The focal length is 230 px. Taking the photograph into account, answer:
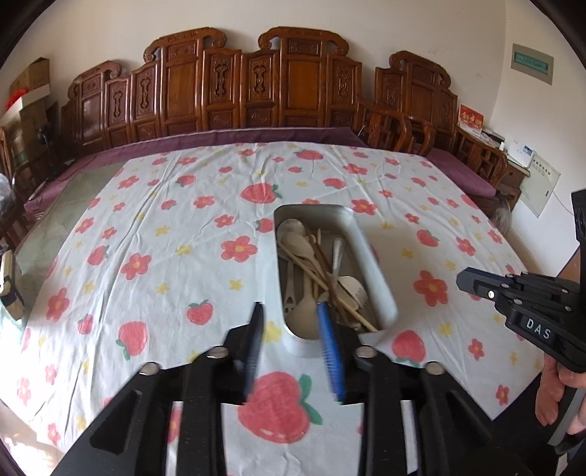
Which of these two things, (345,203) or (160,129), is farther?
(160,129)

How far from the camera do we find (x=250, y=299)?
278mm

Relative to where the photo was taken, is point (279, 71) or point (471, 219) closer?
point (471, 219)

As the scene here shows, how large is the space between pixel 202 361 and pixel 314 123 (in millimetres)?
1364

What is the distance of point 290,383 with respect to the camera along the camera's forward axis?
204 mm

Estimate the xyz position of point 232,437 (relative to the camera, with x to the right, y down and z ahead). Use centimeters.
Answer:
(-5.8, 19.0, 15.4)

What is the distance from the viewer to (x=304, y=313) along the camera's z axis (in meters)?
0.246

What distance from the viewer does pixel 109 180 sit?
1.663ft

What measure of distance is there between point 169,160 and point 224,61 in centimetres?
86.4

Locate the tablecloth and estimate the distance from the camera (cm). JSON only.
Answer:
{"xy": [161, 240], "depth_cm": 34.3}

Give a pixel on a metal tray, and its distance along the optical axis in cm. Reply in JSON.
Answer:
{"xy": [372, 266], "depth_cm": 27.7}

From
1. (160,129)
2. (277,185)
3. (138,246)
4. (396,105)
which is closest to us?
(138,246)

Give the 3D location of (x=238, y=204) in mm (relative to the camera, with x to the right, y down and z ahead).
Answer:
(-102, -63, 424)

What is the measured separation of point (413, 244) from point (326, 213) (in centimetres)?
17.2

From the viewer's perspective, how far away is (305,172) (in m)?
0.540

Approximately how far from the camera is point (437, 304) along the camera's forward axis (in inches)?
11.15

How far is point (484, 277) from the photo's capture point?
13.7 cm

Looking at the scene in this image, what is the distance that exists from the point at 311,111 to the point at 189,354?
4.304 feet

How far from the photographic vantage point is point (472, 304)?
0.925ft
